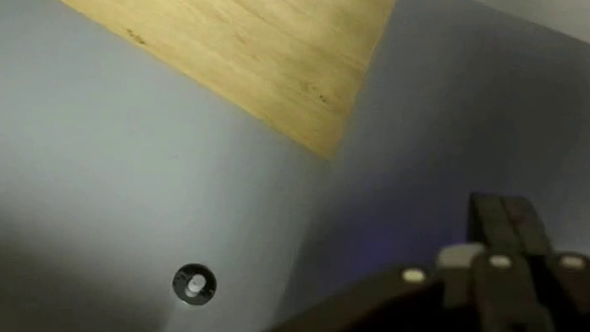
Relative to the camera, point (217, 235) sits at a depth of 116 cm.
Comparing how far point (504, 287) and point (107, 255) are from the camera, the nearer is point (504, 287).
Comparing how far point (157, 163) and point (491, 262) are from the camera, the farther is point (157, 163).
